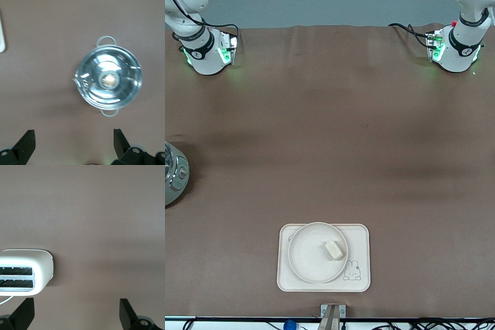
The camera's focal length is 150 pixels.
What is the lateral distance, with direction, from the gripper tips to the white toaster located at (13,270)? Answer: Left 245 millimetres
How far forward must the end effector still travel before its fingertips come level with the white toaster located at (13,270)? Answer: About 340 millimetres
